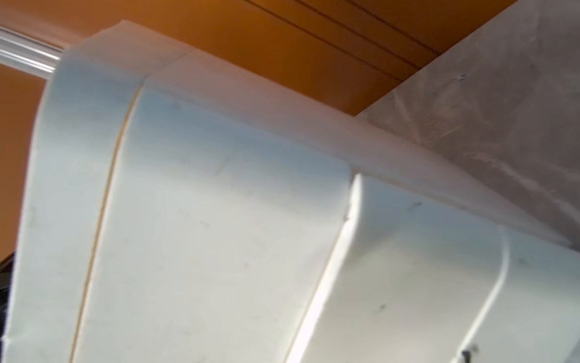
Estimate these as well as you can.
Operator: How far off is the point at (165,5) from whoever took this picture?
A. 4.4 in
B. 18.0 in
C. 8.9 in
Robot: B
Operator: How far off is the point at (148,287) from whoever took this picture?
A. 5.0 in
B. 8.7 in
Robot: A
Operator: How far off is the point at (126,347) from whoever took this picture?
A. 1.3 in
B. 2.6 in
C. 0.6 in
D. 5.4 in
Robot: D
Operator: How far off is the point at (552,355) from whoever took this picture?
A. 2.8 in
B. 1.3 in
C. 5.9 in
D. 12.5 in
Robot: C
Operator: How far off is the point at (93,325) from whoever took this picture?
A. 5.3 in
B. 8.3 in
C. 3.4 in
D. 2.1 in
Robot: A
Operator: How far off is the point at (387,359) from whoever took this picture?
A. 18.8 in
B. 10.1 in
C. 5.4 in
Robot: C
